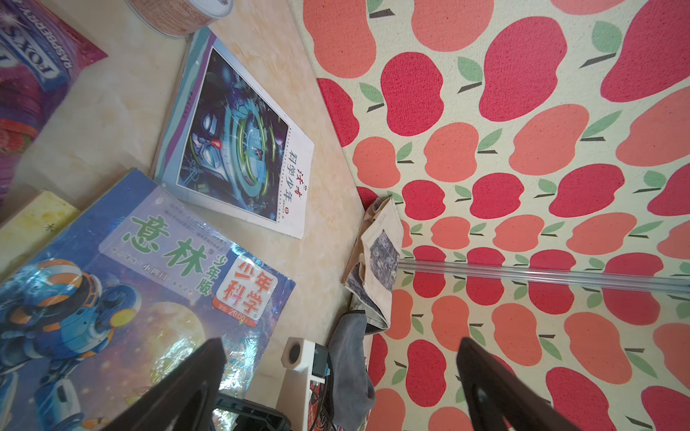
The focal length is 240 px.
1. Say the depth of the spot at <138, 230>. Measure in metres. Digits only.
0.193
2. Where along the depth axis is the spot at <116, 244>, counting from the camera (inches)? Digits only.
7.1
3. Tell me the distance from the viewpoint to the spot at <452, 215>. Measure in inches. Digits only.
31.7
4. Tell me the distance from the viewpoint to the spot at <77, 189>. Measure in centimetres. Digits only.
18.2
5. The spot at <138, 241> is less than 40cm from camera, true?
yes
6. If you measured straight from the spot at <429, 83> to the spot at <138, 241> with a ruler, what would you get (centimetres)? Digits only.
55.6
